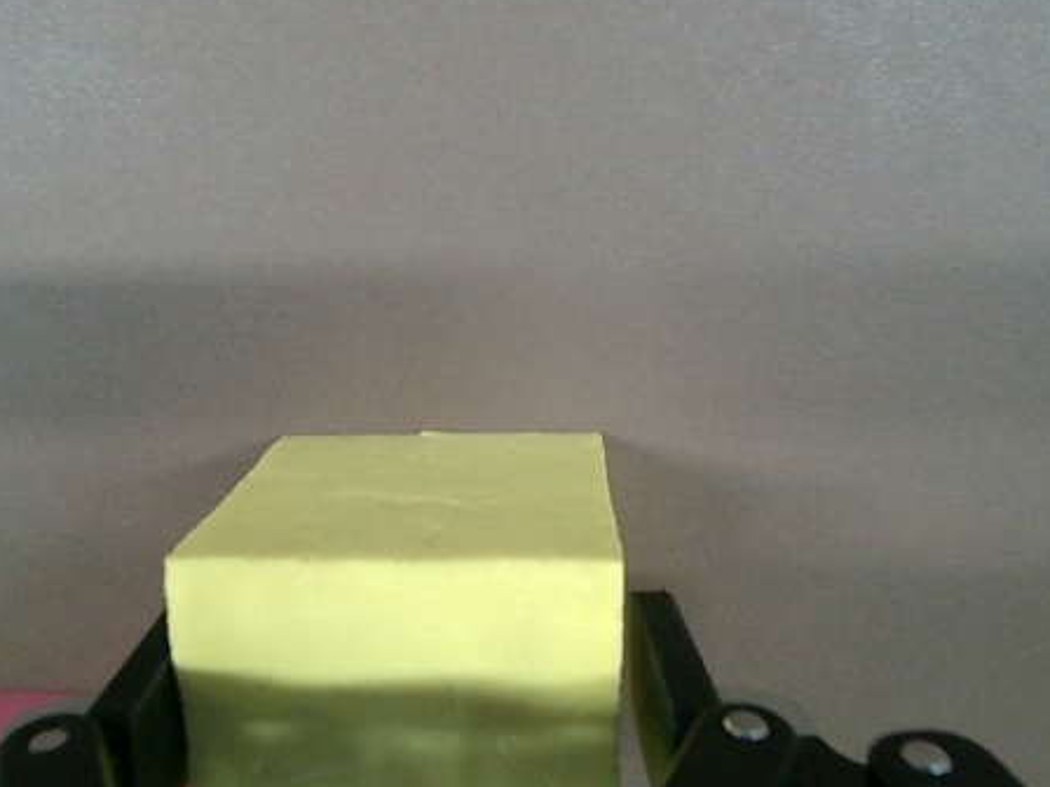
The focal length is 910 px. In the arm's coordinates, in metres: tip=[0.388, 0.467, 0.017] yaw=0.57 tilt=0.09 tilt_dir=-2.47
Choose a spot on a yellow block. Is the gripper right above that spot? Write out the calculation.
Yellow block: pixel (406, 626)
Going straight down, the gripper lands at: (423, 619)
Gap right in the picture ≈ 0.004 m
Gap up in the picture ≈ 0.020 m
Picture right, in the arm's axes = (cos(yaw), sin(yaw)) = (cos(0.57), sin(0.57)) = (0.842, 0.540)
Picture up, in the arm's axes = (-sin(yaw), cos(yaw)) = (-0.540, 0.842)
Move = gap right × picture right + gap up × picture up = 0.004 × (0.842, 0.540) + 0.020 × (-0.540, 0.842) = (-0.007, 0.019) m
Goal = tip + move = (0.388, 0.467) + (-0.007, 0.019) = (0.381, 0.486) m
Distance to move = √((-0.007)² + 0.019²) = 0.02025 m
Lined up (within 0.02 m)? 0.02025 ≥ 0.02, so no
